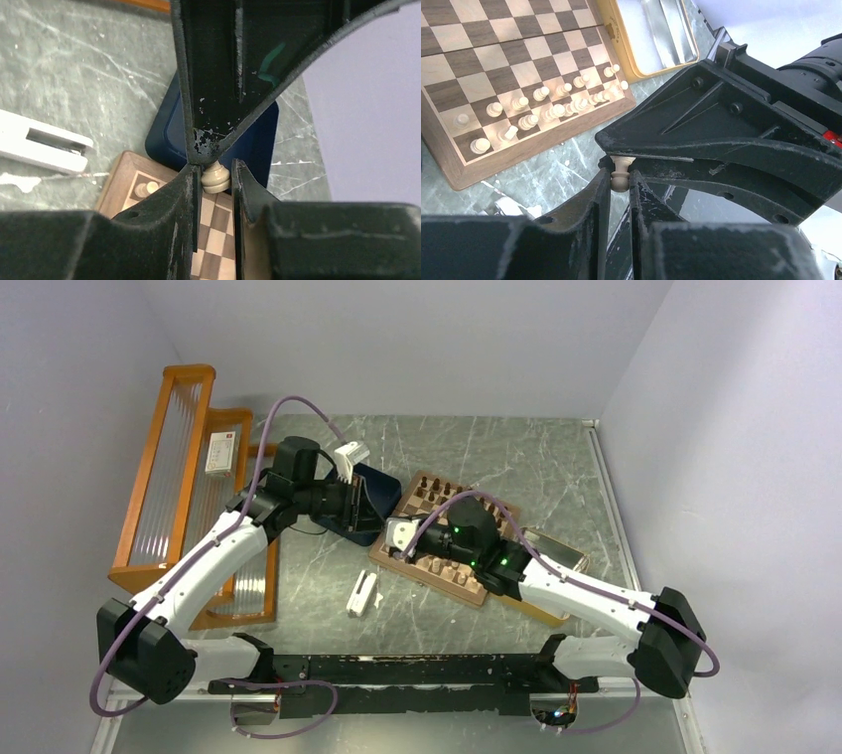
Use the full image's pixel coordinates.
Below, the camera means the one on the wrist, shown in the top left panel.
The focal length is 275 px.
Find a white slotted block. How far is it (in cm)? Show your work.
Position in the image: (26, 147)
Endpoints: (20, 161), (33, 120)
Apparent size = sqrt((33 - 20)^2 + (161 - 120)^2) = 43 px
True size ≈ 4.2 cm
Distance from the camera = focal length * true size / apparent size = 275 * 4.2 / 43 = 26.9 cm
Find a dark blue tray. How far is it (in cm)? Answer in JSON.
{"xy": [259, 136], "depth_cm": 49.8}
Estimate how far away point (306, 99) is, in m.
0.688
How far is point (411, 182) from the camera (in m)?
0.526
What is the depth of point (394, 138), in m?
0.553
